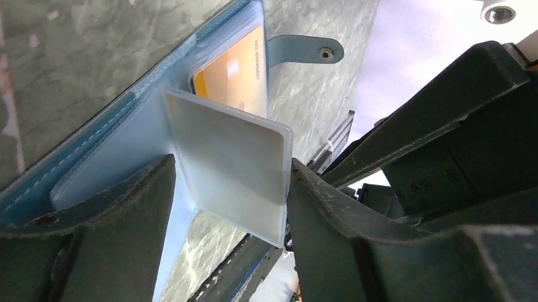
Q: Should a rope on the blue card holder @ <21, 204> be pulled rightwards to centre it in the frame?
A: Yes.
Q: Hooking the blue card holder @ <21, 204> and towing it rightward across the picture would take it which way, away from the centre or toward the centre?
A: Toward the centre.
